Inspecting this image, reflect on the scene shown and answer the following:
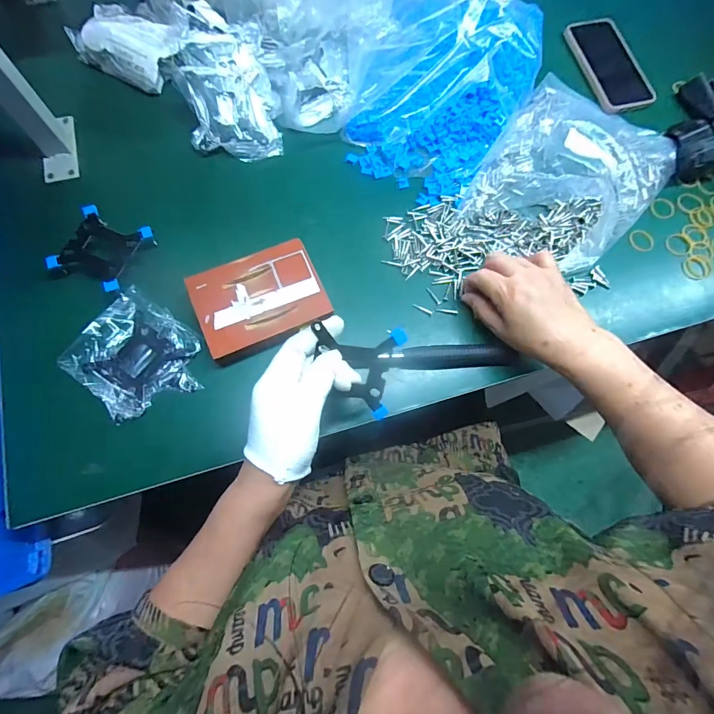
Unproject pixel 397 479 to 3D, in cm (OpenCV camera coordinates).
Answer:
(4.3, 12.9, 40.8)

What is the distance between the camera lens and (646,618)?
0.650ft

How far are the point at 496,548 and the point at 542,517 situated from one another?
0.175ft

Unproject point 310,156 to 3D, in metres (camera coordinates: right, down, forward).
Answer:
(-0.061, -0.264, 0.499)

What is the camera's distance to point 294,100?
48.7cm

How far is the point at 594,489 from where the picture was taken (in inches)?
43.78

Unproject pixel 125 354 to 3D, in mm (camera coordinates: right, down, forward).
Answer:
(-254, -3, 417)

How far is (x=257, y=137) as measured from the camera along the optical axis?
0.481 m

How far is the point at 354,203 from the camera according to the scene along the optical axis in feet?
1.594

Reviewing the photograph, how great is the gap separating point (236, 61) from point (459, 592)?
0.606 metres

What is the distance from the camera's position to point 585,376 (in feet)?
1.207

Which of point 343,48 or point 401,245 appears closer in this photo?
point 401,245

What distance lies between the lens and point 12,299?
0.421 meters

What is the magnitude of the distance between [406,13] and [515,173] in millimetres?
268

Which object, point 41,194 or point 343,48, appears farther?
point 343,48

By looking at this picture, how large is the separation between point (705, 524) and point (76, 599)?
92.9cm

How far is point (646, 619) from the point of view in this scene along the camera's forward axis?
0.198 metres

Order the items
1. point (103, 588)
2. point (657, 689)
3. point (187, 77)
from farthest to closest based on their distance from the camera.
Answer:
point (103, 588)
point (187, 77)
point (657, 689)

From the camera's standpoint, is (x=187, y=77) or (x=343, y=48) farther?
(x=343, y=48)

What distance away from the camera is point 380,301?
451 millimetres

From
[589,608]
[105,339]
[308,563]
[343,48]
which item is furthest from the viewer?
[343,48]

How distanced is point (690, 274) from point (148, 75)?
29.29 inches

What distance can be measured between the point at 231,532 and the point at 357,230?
1.177 ft
